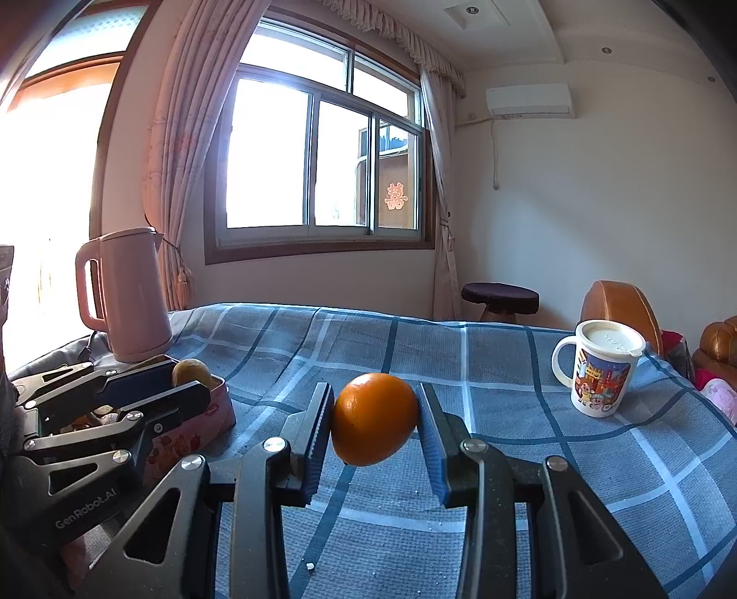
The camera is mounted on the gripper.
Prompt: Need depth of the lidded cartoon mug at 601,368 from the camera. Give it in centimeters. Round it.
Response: I'd say 23 cm.

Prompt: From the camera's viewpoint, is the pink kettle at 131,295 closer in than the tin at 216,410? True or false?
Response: False

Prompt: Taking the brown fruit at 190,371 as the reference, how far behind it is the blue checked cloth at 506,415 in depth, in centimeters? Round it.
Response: Around 15 cm, I think.

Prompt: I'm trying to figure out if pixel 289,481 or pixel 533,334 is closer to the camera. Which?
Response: That's pixel 289,481.

